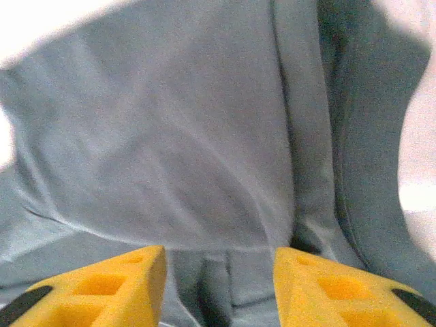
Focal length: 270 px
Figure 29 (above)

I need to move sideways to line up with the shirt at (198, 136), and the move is 13 mm to the left.
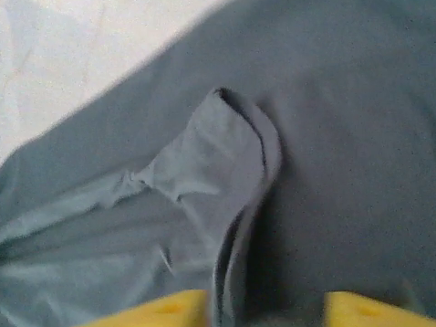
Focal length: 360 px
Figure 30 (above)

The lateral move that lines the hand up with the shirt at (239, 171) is 18 mm to the left.
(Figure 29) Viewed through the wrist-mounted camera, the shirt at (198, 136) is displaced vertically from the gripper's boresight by 15 mm up.
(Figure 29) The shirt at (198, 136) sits 160 mm from the camera.
